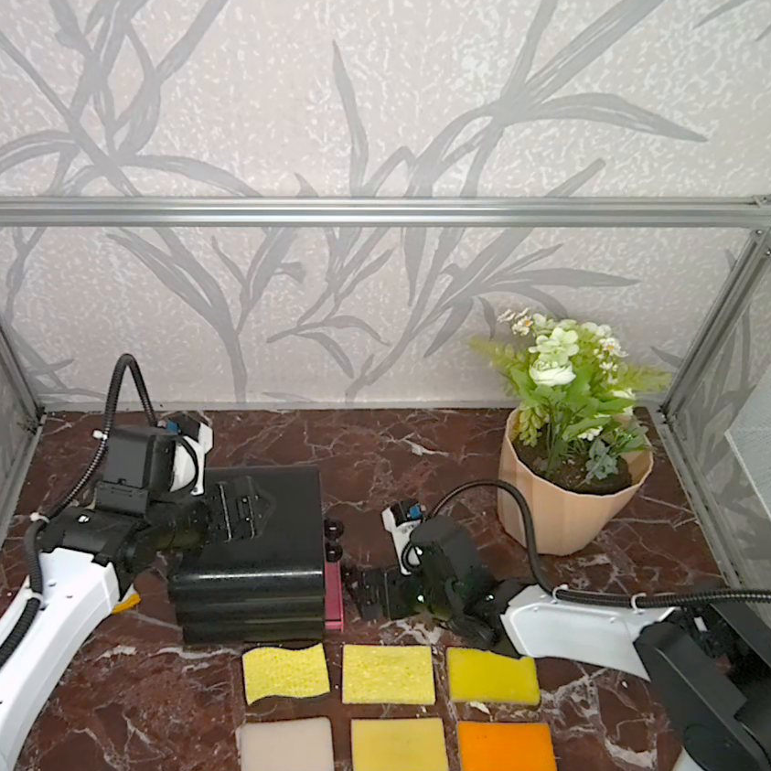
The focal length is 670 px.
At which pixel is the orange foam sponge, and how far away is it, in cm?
(492, 752), 84.2 cm
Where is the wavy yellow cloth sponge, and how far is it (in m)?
(268, 671), 0.894 m
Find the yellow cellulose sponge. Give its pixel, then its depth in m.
(370, 674), 0.901 m
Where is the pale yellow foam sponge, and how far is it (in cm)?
(383, 748), 83.3 cm
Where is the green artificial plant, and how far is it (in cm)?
(561, 376), 85.2 cm
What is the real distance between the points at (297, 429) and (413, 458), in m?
0.213
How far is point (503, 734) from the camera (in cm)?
84.8
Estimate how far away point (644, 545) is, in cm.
104.5
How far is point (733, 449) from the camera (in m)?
0.908
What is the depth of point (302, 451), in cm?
117.4
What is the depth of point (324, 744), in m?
0.842
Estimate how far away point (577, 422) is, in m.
0.904
